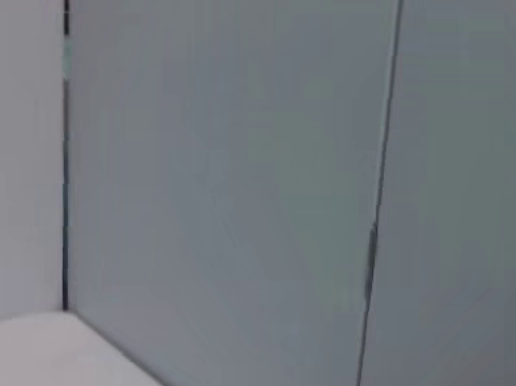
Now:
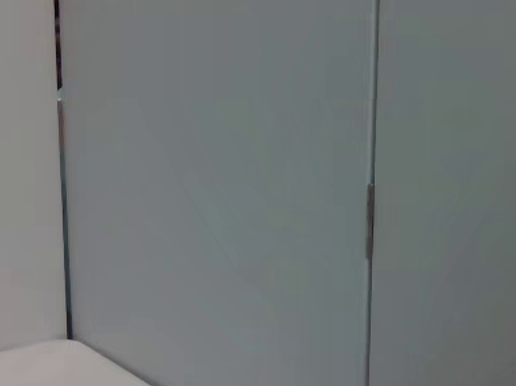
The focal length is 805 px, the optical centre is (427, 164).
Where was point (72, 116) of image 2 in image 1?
[80, 97]
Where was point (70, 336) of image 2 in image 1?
[65, 306]
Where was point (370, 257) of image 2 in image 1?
[367, 295]
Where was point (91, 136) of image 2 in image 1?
[97, 120]
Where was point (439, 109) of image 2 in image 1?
[448, 172]
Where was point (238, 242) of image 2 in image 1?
[238, 254]
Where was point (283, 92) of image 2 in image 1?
[295, 121]
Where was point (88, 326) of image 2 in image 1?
[84, 297]
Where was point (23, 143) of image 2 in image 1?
[29, 120]
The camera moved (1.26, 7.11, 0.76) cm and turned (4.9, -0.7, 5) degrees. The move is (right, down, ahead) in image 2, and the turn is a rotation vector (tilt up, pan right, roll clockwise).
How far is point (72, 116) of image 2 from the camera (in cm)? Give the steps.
In image 1: (80, 97)
Lens distortion: small
Without the rotation = (80, 97) rotated by (-4.9, 0.7, -5) degrees = (91, 196)
Shift in y = 196 − 116 = 80 px
Pixels from centre = 196 − 164 = 32 px
Depth = (focal length × move down − pixels from centre × move ahead) / shift = (805 × 7.11 − 32 × 0.76) / 80 = (5723.55 − 24.32) / 80 = 5699.23 / 80 = 71.2 cm
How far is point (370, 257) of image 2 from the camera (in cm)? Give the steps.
In image 1: (367, 295)
Lens distortion: small
Without the rotation = (367, 295) rotated by (-4.9, 0.7, -5) degrees = (391, 371)
Shift in y = 371 − 257 = 114 px
Pixels from centre = 371 − 164 = 207 px
Depth = (focal length × move down − pixels from centre × move ahead) / shift = (805 × 7.11 − 207 × 0.76) / 114 = (5723.55 − 157.32) / 114 = 5566.23 / 114 = 48.8 cm
